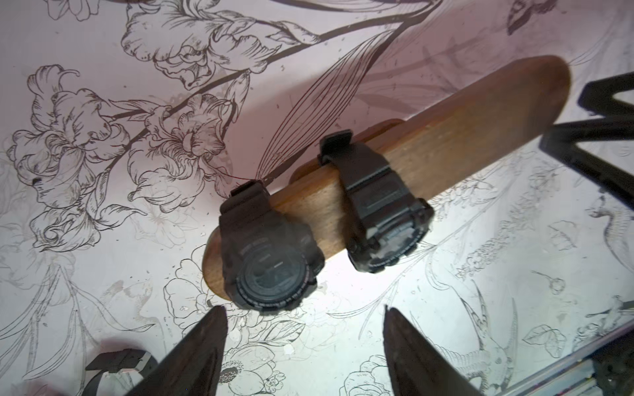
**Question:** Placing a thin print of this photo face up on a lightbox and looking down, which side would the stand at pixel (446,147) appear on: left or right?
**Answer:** right

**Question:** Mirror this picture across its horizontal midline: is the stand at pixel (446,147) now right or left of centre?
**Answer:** right

